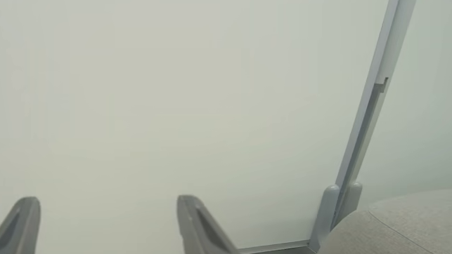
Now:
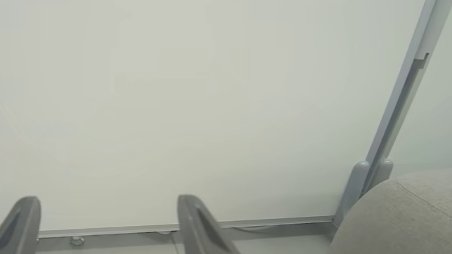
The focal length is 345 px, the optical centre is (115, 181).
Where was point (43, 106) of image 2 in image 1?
[4, 149]
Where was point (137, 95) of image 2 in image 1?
[102, 132]
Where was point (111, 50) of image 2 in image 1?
[72, 89]
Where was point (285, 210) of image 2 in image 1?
[261, 237]
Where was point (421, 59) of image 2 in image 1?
[381, 84]
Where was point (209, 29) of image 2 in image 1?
[171, 64]
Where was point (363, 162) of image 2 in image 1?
[333, 186]
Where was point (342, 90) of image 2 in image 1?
[307, 118]
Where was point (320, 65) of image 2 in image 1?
[284, 94]
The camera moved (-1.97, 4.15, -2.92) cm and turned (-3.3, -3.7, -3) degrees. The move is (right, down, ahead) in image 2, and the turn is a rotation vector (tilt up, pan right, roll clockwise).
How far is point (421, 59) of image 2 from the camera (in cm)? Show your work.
Match in image 1: (381, 84)
Lens distortion: too large to triangulate
Estimated depth: about 74.8 cm
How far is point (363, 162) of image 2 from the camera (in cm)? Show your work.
Match in image 1: (333, 186)
Lens distortion: too large to triangulate
Estimated depth: about 86.0 cm
